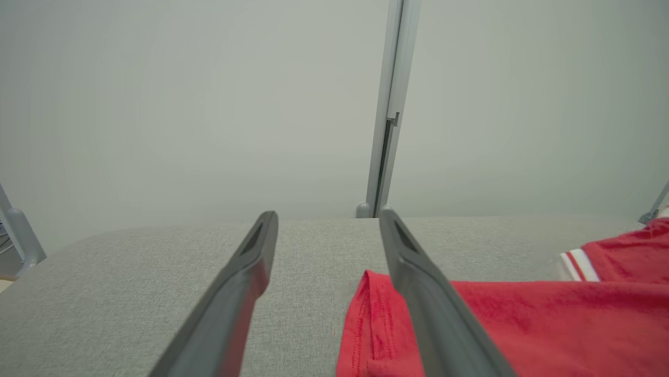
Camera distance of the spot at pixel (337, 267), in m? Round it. 0.31
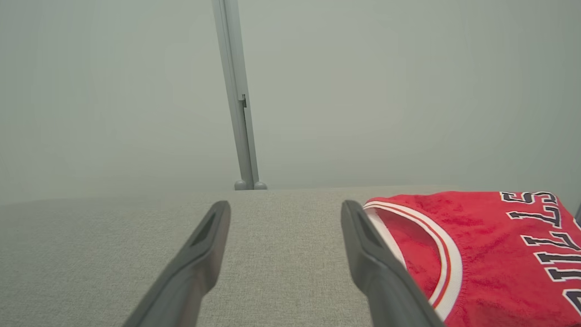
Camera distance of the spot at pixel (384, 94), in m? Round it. 0.74
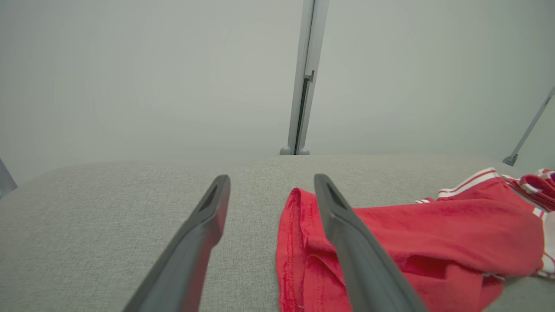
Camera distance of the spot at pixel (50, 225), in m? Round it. 0.24
